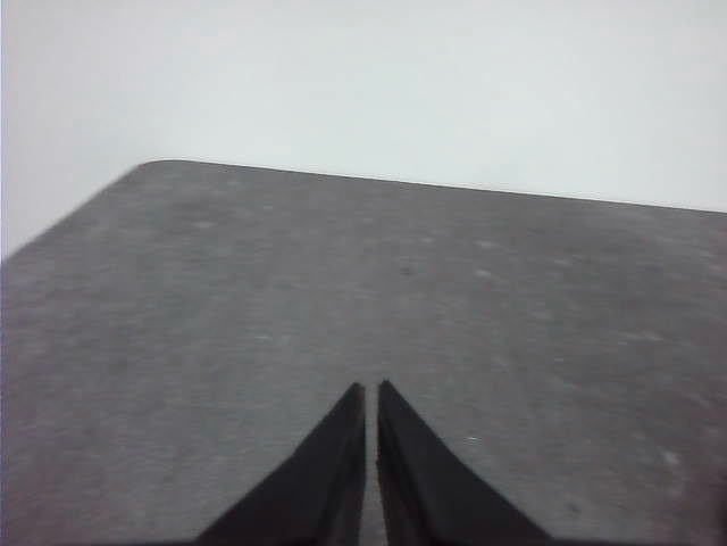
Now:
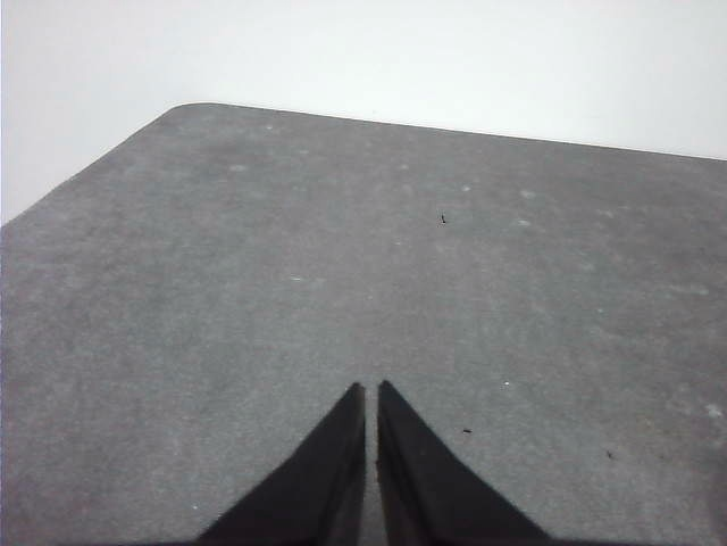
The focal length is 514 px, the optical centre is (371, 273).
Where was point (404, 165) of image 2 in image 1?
[368, 218]
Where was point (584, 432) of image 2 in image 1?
[547, 486]
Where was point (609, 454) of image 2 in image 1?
[572, 507]
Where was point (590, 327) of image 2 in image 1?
[549, 376]
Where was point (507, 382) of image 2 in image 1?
[471, 437]
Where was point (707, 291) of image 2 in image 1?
[658, 337]
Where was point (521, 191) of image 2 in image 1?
[480, 242]
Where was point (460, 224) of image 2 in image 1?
[423, 277]
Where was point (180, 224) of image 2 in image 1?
[143, 284]
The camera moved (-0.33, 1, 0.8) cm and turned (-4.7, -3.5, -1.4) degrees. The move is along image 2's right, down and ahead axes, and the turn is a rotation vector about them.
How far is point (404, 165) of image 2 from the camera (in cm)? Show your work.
Match in image 1: (368, 218)
Lens distortion: small
With the camera's turn undone = (368, 218) rotated by (4.7, 3.5, 1.4) degrees = (401, 175)
Parallax in y = 175 − 165 = 10 px
Pixels from centre = 175 − 273 = -98 px
Depth = (focal length × move down − pixels from centre × move ahead) / parallax = (514 × 1 − (-98) × 0.8) / 10 = (514 − (-78.4)) / 10 = 592.4 / 10 = 59.2 cm
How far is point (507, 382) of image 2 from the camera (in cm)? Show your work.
Match in image 1: (471, 437)
Lens distortion: small
With the camera's turn undone = (471, 437) rotated by (4.7, 3.5, 1.4) degrees = (498, 396)
Parallax in y = 396 − 382 = 14 px
Pixels from centre = 396 − 273 = 123 px
Depth = (focal length × move down − pixels from centre × move ahead) / parallax = (514 × 1 − 123 × 0.8) / 14 = (514 − 98.4) / 14 = 415.6 / 14 = 29.7 cm
